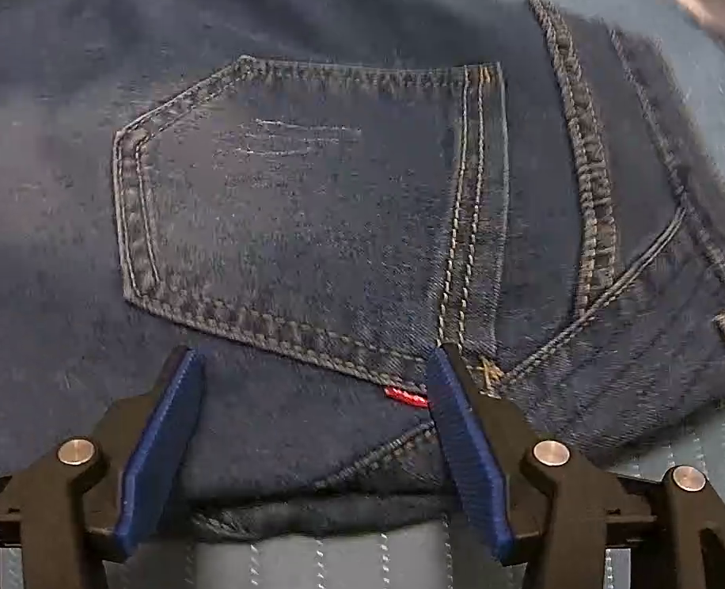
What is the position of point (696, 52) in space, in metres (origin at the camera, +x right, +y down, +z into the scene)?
(0.302, -0.197, 0.312)

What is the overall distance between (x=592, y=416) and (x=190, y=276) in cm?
12.8

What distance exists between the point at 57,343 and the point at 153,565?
0.230 feet

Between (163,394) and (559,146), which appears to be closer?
(163,394)

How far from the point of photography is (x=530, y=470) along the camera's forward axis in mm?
76

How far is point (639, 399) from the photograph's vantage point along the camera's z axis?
0.133 meters

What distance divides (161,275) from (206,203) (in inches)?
1.20

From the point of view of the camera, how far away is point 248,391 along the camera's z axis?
12.5 cm

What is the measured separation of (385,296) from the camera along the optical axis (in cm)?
14.2

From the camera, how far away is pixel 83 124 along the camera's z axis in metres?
0.168

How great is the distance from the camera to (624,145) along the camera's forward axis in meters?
0.185

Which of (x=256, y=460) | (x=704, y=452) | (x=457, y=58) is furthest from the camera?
(x=457, y=58)

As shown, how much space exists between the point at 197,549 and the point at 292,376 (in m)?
0.054

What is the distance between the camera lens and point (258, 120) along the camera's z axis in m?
0.174

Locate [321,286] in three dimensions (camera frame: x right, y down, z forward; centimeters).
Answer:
(-1.2, -0.2, 14.2)

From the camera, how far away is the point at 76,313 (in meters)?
0.129

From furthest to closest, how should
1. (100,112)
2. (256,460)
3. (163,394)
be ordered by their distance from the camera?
1. (100,112)
2. (256,460)
3. (163,394)

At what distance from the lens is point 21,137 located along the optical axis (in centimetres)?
16.3

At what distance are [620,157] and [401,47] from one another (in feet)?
0.361

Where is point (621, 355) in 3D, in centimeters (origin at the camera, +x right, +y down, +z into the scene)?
(8.4, 2.1, 14.0)

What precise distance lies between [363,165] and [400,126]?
0.086 ft

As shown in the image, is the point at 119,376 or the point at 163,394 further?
the point at 119,376

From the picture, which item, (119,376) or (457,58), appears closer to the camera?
(119,376)
